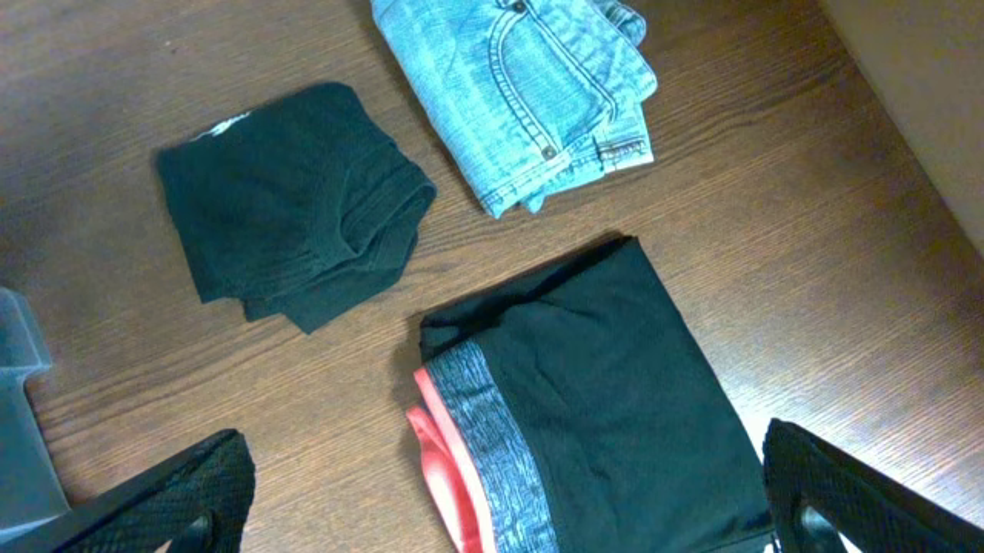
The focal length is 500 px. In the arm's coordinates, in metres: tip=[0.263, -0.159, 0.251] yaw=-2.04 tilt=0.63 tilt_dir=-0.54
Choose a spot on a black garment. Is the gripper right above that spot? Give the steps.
Black garment: pixel (299, 194)
Going straight down, the gripper lands at: (470, 399)
Error right in the picture ≈ -0.117 m
Error up in the picture ≈ 0.134 m
Picture right, in the arm's axes = (cos(yaw), sin(yaw)) = (cos(-2.04), sin(-2.04)) = (-0.452, -0.892)
Picture up, in the arm's axes = (-sin(yaw), cos(yaw)) = (0.892, -0.452)
Move = error right × picture right + error up × picture up = -0.117 × (-0.452, -0.892) + 0.134 × (0.892, -0.452) = (0.172, 0.044) m
Goal = tip + move = (0.263, -0.159) + (0.172, 0.044) = (0.435, -0.115) m
Length of the move = √(0.172² + 0.044²) = 0.178 m
Lined up (within 0.02 m)? 0.178 ≥ 0.02, so no
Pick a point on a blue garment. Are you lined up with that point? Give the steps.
Blue garment: pixel (531, 76)
Going straight down, the gripper lands at: (470, 399)
Error right in the picture ≈ 0.040 m
Error up in the picture ≈ 0.223 m
Picture right, in the arm's axes = (cos(yaw), sin(yaw)) = (cos(-2.04), sin(-2.04)) = (-0.452, -0.892)
Picture up, in the arm's axes = (-sin(yaw), cos(yaw)) = (0.892, -0.452)
Move = error right × picture right + error up × picture up = 0.040 × (-0.452, -0.892) + 0.223 × (0.892, -0.452) = (0.181, -0.136) m
Goal = tip + move = (0.263, -0.159) + (0.181, -0.136) = (0.444, -0.295) m
Length of the move = √(0.181² + (-0.136)²) = 0.226 m
Lined up (within 0.02 m)? 0.226 ≥ 0.02, so no
